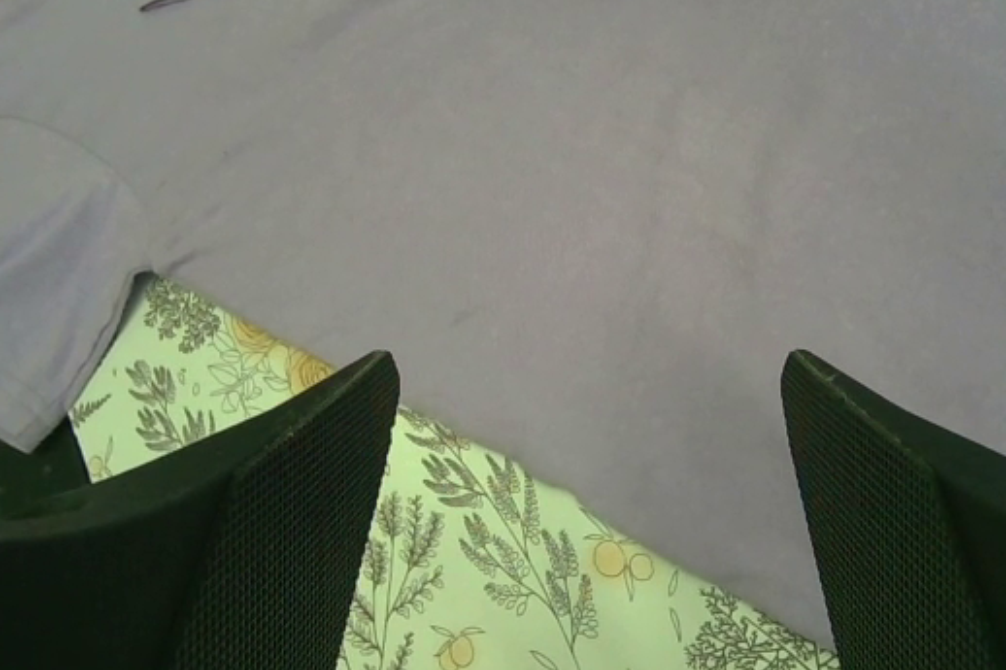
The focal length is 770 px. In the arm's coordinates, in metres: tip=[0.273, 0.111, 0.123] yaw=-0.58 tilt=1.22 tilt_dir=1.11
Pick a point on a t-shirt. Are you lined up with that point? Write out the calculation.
T-shirt: pixel (738, 82)
Spot straight below the gripper: (693, 436)
Offset right in the picture ≈ 0.023 m
Offset up in the picture ≈ 0.127 m
Picture right, in the arm's axes = (cos(yaw), sin(yaw)) = (cos(-0.58), sin(-0.58)) = (0.836, -0.548)
Picture up, in the arm's axes = (-sin(yaw), cos(yaw)) = (0.548, 0.836)
Move = offset right × picture right + offset up × picture up = 0.023 × (0.836, -0.548) + 0.127 × (0.548, 0.836) = (0.089, 0.094) m
Goal = tip + move = (0.273, 0.111) + (0.089, 0.094) = (0.362, 0.205) m
Length of the move = √(0.089² + 0.094²) = 0.129 m
Lined up (within 0.02 m)? 0.129 ≥ 0.02, so no
